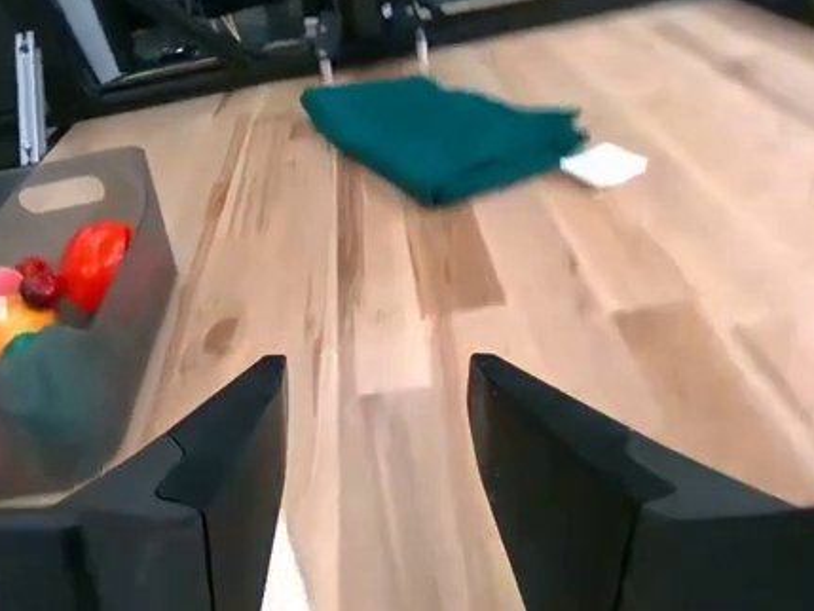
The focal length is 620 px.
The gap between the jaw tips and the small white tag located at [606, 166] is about 35.0 cm.
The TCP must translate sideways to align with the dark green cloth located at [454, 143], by 8.1 cm right.
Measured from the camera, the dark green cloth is 45.7 cm away.
